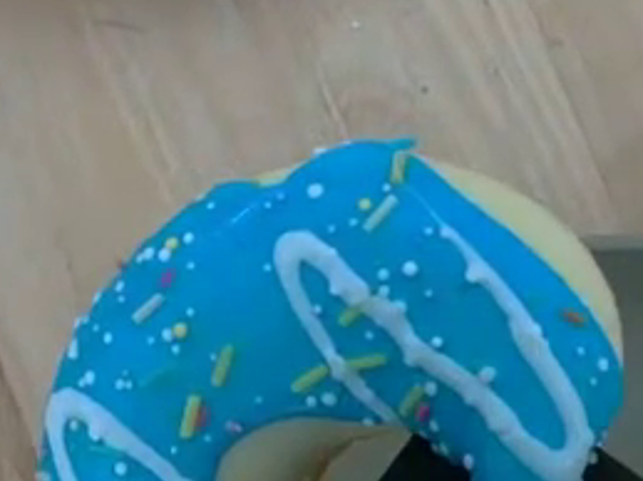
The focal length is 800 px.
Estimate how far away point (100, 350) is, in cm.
9.2
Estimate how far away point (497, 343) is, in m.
0.080
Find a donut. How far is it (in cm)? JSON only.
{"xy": [363, 298], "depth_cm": 8.3}
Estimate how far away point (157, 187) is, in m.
0.178
